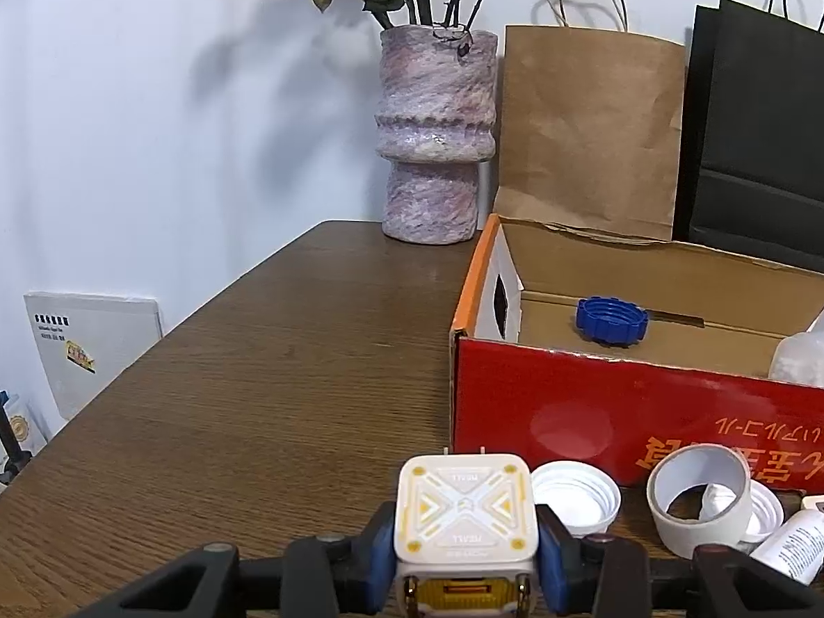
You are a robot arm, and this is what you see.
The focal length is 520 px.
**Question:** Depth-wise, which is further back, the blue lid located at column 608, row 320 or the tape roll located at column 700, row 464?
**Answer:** That's the blue lid.

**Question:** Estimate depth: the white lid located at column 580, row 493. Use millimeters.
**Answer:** 211 mm from the camera.

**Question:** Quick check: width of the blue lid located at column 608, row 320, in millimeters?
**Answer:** My estimate is 52 mm.

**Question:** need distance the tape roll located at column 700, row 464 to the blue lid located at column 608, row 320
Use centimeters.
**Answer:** 16.5 cm or so.

